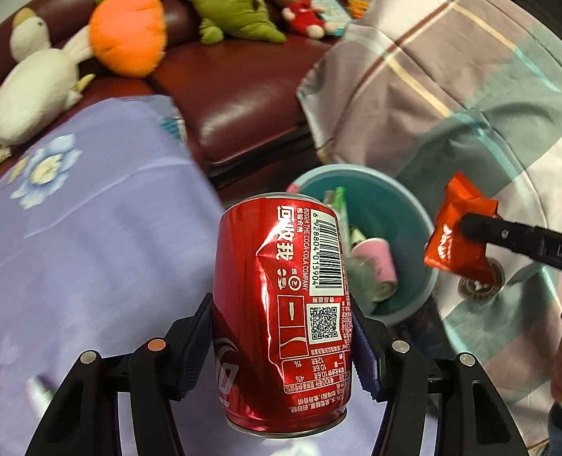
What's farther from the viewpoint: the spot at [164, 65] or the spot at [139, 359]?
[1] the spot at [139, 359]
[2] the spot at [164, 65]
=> 2
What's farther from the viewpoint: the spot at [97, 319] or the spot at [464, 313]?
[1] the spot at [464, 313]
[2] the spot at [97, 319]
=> 1
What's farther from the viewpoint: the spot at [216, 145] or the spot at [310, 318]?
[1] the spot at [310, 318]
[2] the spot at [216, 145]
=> 2
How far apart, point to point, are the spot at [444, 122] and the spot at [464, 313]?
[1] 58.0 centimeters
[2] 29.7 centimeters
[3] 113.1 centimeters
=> 2
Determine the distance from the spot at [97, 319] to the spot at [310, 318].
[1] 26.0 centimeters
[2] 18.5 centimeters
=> 2
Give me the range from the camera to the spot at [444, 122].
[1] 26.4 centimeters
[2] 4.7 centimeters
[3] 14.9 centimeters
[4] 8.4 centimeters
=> 1
